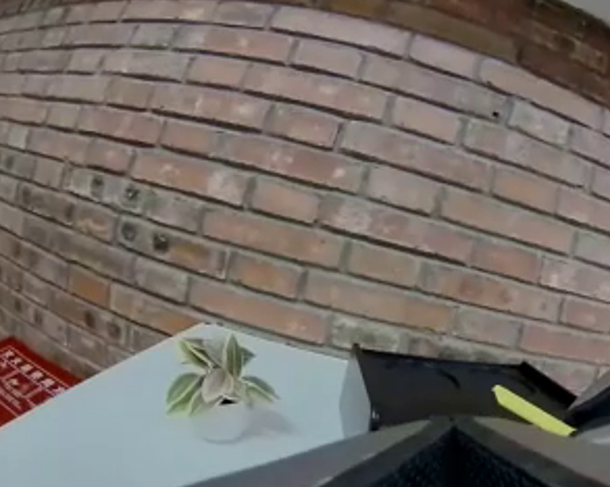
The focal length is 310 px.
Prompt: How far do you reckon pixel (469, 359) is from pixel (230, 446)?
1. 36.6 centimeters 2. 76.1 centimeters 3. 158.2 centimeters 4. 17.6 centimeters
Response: 1

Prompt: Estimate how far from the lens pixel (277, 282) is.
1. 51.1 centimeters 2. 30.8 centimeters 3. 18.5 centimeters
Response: 1

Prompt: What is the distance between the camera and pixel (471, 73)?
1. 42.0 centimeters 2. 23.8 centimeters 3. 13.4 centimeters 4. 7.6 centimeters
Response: 1

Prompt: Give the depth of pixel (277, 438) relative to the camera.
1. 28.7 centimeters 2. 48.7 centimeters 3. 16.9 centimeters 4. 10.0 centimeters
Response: 1

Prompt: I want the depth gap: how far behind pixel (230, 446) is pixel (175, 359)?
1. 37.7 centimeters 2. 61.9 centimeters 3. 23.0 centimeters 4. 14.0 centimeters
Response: 4

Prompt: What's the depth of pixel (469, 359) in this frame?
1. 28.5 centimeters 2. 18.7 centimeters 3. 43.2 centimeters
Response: 3

